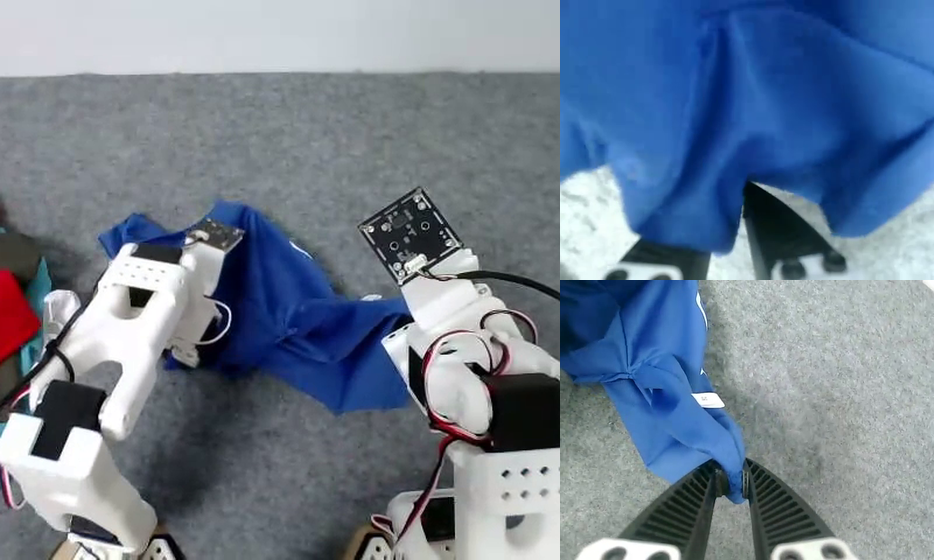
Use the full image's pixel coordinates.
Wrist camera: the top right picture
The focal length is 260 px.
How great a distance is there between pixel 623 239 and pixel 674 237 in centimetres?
5.9

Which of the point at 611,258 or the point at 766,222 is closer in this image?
the point at 766,222

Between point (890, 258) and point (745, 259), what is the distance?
3.40 inches

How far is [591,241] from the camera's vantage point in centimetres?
13.9

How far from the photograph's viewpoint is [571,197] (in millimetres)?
124

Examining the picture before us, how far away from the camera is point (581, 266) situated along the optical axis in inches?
5.86

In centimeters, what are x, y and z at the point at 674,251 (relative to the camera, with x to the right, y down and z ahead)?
(-2.4, 3.6, 8.7)

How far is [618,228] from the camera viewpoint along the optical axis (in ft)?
0.444

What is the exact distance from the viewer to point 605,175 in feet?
0.387

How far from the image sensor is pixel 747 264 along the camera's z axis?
0.153 metres

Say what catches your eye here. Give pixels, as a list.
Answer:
- blue shirt [782,94]

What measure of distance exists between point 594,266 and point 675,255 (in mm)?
97

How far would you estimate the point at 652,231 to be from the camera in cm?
9.8

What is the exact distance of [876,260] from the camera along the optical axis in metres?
0.157

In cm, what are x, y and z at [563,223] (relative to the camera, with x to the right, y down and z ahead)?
(-9.2, 4.2, 13.2)

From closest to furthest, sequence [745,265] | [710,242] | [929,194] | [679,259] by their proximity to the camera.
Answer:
1. [679,259]
2. [710,242]
3. [929,194]
4. [745,265]

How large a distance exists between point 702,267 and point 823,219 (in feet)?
0.244

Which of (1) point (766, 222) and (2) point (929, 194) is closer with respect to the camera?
(1) point (766, 222)
